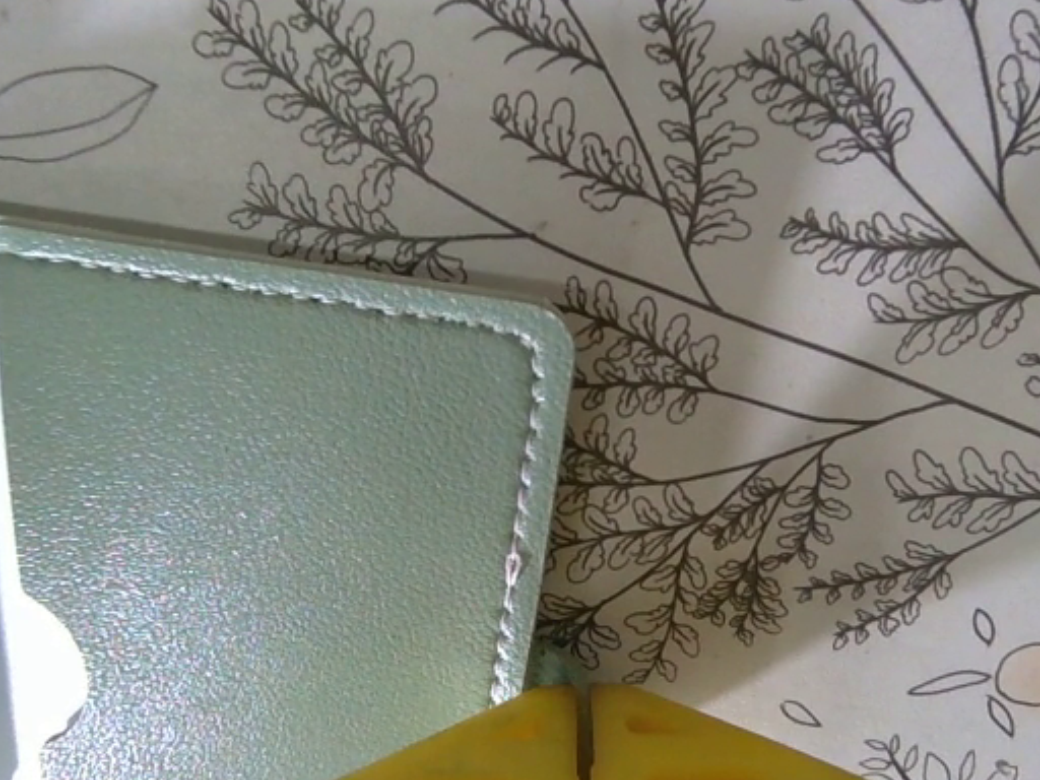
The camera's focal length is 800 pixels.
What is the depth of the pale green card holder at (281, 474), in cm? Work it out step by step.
Actual span ≈ 6.0 cm
Edge pixels: (23, 575), (539, 575)
Span in pixels = 539 - 23 = 516 px
Distance from the camera = focal length × actual span / span in pixels = 800 × 6.0 / 516 = 9.3 cm
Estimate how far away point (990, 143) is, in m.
0.077
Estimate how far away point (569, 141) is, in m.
0.079
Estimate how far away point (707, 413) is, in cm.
8.6
